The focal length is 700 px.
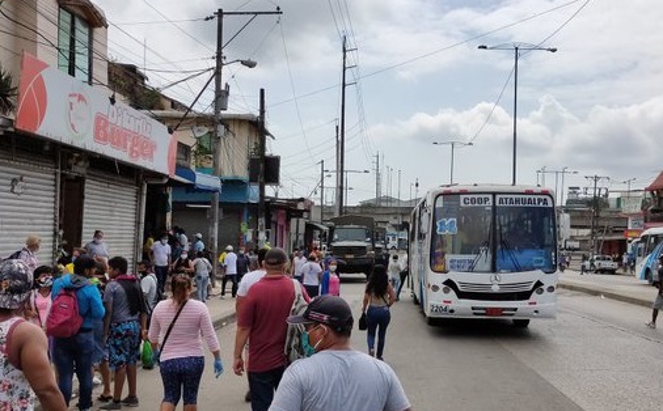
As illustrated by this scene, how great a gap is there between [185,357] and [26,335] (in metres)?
2.98

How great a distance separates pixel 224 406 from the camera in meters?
7.88

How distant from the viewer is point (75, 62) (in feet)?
57.8

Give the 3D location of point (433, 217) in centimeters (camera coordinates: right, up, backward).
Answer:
(203, -25, -1392)

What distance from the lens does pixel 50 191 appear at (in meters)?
14.5

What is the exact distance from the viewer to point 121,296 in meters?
7.70

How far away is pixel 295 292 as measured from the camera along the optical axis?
19.7 ft

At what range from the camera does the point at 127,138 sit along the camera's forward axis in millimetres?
16622

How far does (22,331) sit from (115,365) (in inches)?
178

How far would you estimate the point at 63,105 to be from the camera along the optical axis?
42.6 feet

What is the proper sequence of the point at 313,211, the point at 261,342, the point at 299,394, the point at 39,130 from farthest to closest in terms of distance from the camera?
the point at 313,211, the point at 39,130, the point at 261,342, the point at 299,394

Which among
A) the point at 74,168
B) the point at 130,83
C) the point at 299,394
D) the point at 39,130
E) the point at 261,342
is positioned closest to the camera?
the point at 299,394

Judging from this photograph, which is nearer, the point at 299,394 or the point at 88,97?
the point at 299,394

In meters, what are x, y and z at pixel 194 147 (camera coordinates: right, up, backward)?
(-8.05, 3.42, -41.44)

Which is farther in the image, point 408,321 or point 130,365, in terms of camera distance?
point 408,321

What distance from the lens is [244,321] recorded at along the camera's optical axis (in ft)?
19.0

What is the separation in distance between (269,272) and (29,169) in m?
9.29

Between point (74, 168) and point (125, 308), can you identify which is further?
point (74, 168)

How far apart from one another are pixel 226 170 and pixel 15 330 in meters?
42.0

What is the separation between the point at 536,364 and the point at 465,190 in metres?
4.34

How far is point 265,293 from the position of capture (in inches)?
229

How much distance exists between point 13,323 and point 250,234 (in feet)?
113

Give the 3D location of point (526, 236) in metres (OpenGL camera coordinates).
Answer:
(3.82, -0.61, -13.62)
